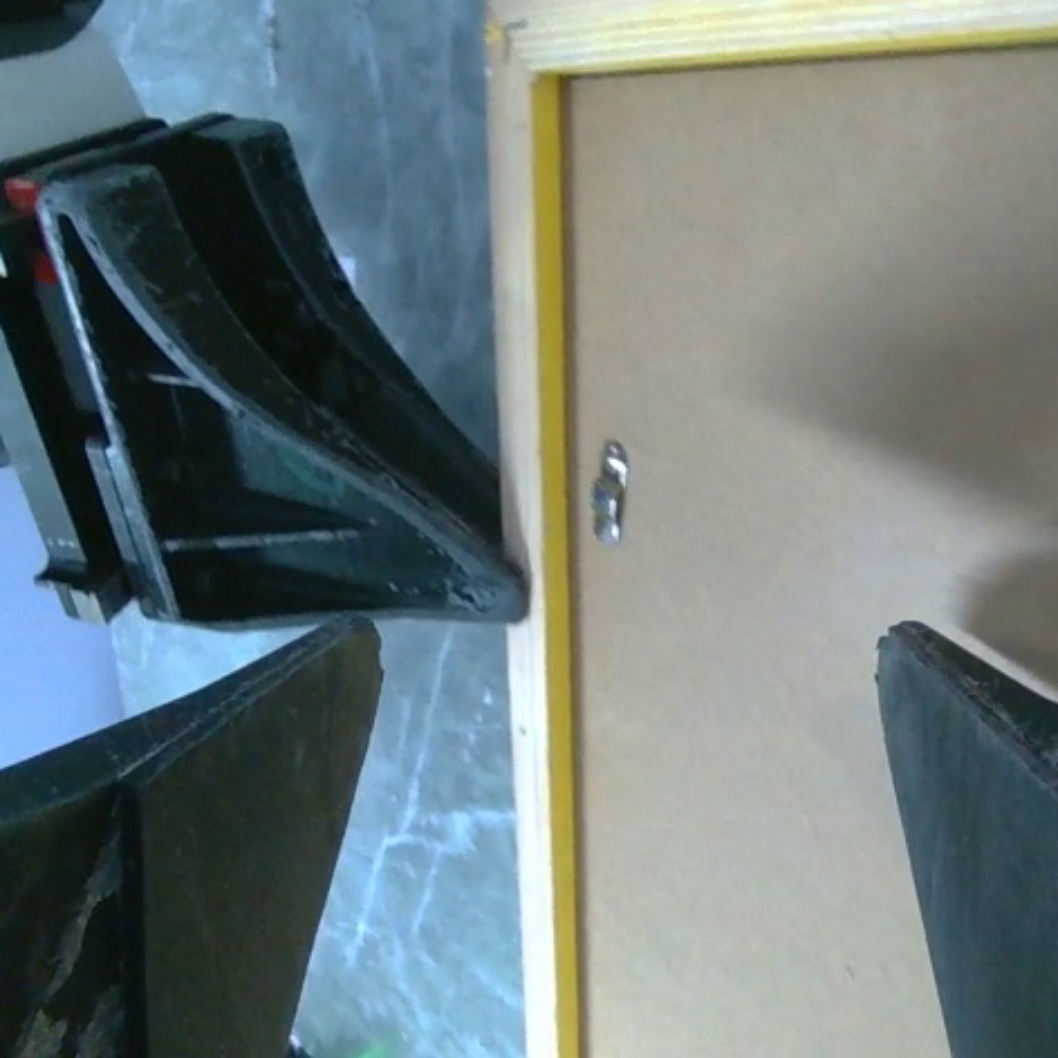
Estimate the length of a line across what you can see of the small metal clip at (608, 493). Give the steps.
True size ≈ 2.3 cm
Endpoints: (604, 543), (614, 443)
Apparent size = sqrt((614 - 604)^2 + (543 - 443)^2) = 100 px
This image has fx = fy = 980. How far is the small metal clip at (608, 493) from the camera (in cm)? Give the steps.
Distance from the camera = focal length * true size / apparent size = 980 * 2.3 / 100 = 22.5 cm
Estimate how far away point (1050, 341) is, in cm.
13.9
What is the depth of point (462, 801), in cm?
31.9
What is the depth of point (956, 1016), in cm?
11.1
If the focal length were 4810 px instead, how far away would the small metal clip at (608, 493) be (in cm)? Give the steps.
Distance from the camera = focal length * true size / apparent size = 4810 * 2.3 / 100 = 110.6 cm
